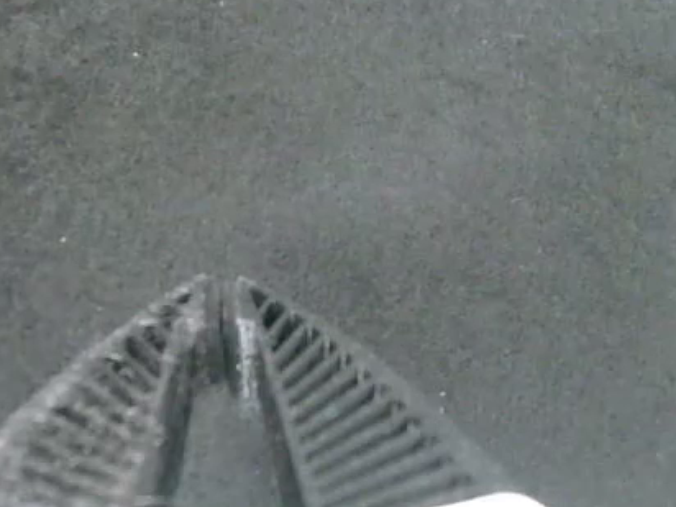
depth from camera for the spot at pixel [332, 9]
A) 38.4 centimetres
B) 17.5 centimetres
B

Depth to the spot at pixel [281, 283], please.
A) 33.4 centimetres
B) 133.3 centimetres
C) 16.7 centimetres
D) 66.7 centimetres
C

What is the depth value of the spot at pixel [97, 38]?
A) 8.6 centimetres
B) 16.1 centimetres
B

